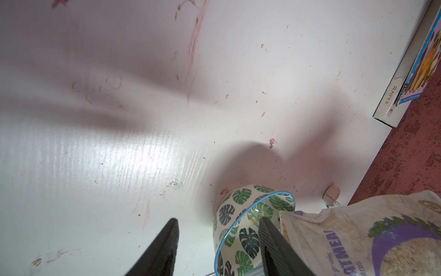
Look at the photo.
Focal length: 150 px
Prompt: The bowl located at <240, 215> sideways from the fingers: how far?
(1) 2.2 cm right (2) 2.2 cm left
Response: (1)

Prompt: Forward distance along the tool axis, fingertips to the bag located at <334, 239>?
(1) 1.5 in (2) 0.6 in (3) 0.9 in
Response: (1)

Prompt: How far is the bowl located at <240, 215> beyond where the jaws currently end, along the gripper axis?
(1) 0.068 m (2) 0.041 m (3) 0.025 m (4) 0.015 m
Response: (2)

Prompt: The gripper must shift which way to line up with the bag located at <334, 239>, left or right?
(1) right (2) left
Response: (1)

